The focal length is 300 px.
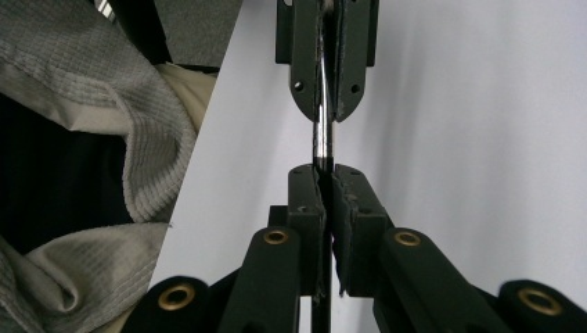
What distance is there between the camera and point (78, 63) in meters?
0.28

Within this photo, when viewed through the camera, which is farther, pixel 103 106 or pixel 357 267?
pixel 103 106

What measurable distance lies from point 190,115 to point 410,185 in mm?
232

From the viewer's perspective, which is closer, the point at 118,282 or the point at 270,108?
the point at 270,108

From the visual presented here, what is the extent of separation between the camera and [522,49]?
217 millimetres

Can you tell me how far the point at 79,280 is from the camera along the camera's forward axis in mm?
257

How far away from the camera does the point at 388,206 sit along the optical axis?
19.0 centimetres

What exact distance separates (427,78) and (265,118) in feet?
0.40

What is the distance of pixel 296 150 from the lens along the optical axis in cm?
20.7

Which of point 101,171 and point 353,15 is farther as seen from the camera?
point 101,171

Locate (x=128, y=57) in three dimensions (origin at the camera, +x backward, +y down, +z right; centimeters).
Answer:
(-31.6, -11.6, -17.4)

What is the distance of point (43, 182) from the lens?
0.25m

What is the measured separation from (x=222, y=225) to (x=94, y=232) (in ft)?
0.47

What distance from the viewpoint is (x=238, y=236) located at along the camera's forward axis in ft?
0.63

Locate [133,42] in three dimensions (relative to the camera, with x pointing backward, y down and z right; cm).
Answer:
(-42.6, -17.8, -22.7)

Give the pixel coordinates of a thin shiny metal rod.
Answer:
[321,142]

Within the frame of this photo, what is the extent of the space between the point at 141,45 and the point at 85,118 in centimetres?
20.8

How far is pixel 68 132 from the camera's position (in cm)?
27.1
